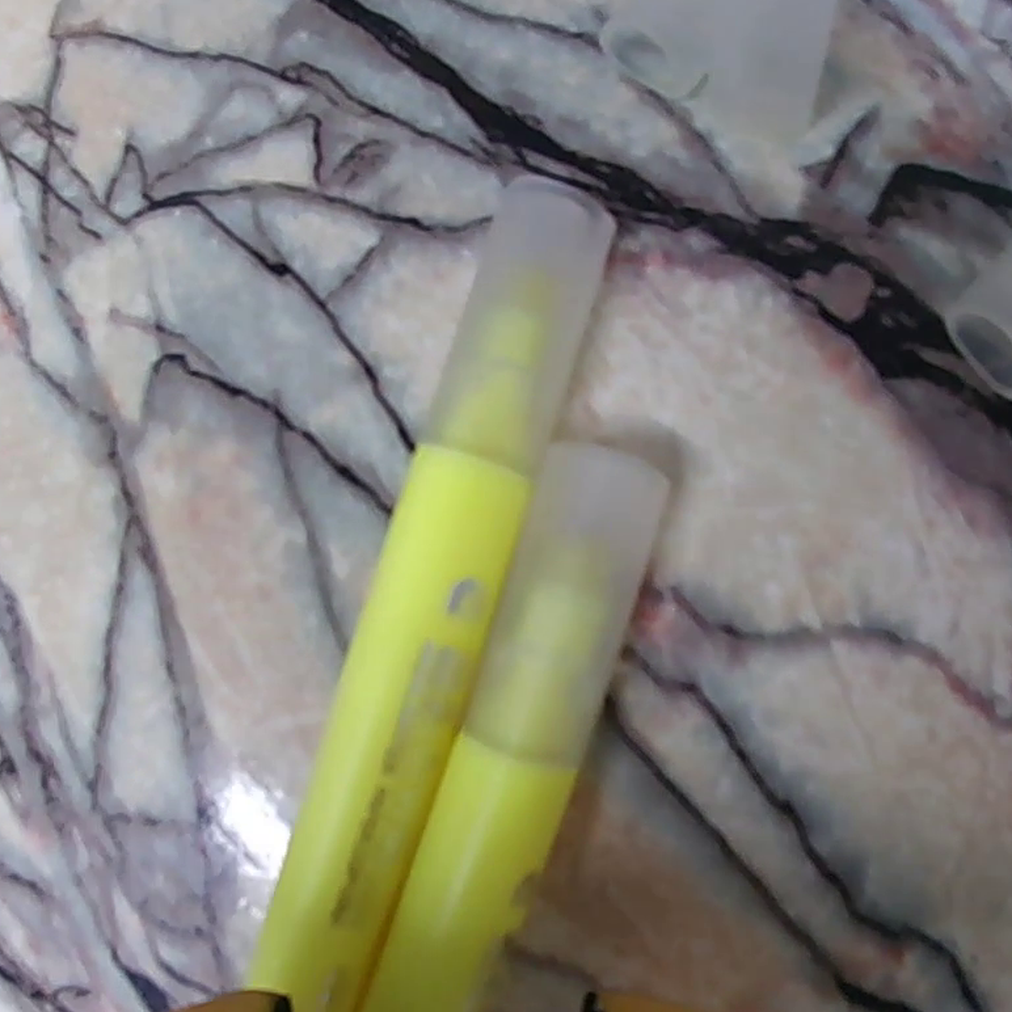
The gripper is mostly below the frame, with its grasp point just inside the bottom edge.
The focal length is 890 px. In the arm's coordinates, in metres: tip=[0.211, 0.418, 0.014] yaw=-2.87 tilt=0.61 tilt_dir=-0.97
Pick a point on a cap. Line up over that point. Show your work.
Cap: at (593, 526)
Going straight down, the gripper lands at: (467, 954)
Error right in the image ≈ 0.014 m
Error up in the image ≈ 0.050 m
Image right, in the arm's axes = (cos(yaw), sin(yaw)) = (cos(-2.87), sin(-2.87)) = (-0.963, -0.268)
Image up, in the arm's axes = (-sin(yaw), cos(yaw)) = (0.268, -0.963)
Move = error right * image right + error up * image up = 0.014 * (-0.963, -0.268) + 0.050 * (0.268, -0.963) = (0.000, -0.052) m
Goal = tip + move = (0.211, 0.418) + (0.000, -0.052) = (0.211, 0.366) m
Length of the move = sqrt(0.000^2 + (-0.052)^2) = 0.052 m
Lined up before the move (within 0.02 m)? 0.052 >= 0.02, so no
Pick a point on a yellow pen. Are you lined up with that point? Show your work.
Yellow pen: at (412, 666)
Going straight down, the gripper lands at: (467, 954)
Error right in the image ≈ -0.006 m
Error up in the image ≈ 0.035 m
Image right, in the arm's axes = (cos(yaw), sin(yaw)) = (cos(-2.87), sin(-2.87)) = (-0.963, -0.268)
Image up, in the arm's axes = (-sin(yaw), cos(yaw)) = (0.268, -0.963)
Move = error right * image right + error up * image up = -0.006 * (-0.963, -0.268) + 0.035 * (0.268, -0.963) = (0.015, -0.032) m
Goal = tip + move = (0.211, 0.418) + (0.015, -0.032) = (0.226, 0.386) m
Length of the move = sqrt(0.015^2 + (-0.032)^2) = 0.035 m
Lined up (within 0.02 m)? 0.035 >= 0.02, so no
